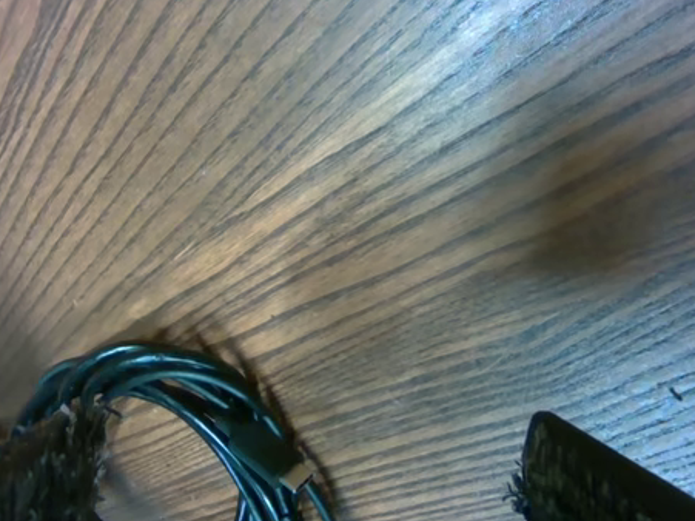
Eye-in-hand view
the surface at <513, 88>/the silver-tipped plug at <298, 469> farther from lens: the silver-tipped plug at <298, 469>
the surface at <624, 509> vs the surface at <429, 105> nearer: the surface at <624, 509>
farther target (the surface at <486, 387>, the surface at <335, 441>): the surface at <335, 441>
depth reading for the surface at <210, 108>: 15.2 centimeters
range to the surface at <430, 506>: 16.3 centimeters
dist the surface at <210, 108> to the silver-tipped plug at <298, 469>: 12.3 centimeters
